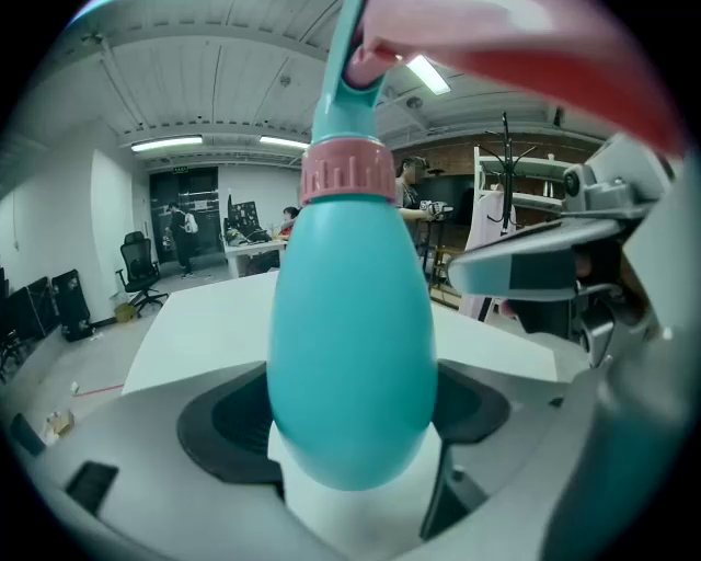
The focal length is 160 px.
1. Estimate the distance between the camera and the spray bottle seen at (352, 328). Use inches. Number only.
1.9
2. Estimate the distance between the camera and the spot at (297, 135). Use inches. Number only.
112.3
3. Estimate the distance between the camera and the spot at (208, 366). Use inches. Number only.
7.3
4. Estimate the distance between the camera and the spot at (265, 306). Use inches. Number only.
14.6
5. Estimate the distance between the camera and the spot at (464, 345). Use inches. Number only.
9.5
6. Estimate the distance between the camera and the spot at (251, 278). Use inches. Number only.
21.7
